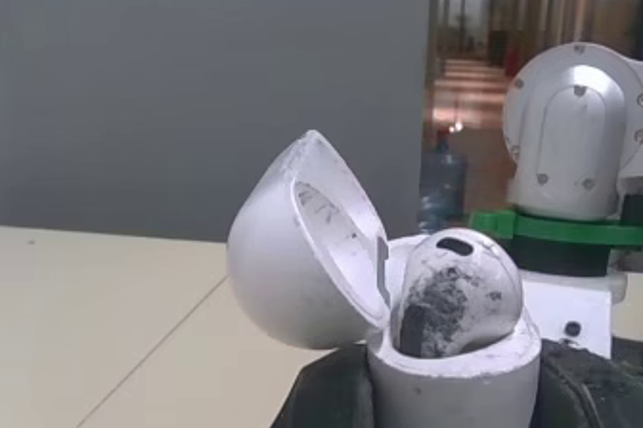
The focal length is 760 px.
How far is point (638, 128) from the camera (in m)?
0.28
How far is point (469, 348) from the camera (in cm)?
8.2
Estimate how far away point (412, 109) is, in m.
0.77
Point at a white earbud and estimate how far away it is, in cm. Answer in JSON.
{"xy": [460, 304], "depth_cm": 8.2}
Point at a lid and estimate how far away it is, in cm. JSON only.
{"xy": [307, 237], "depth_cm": 8.9}
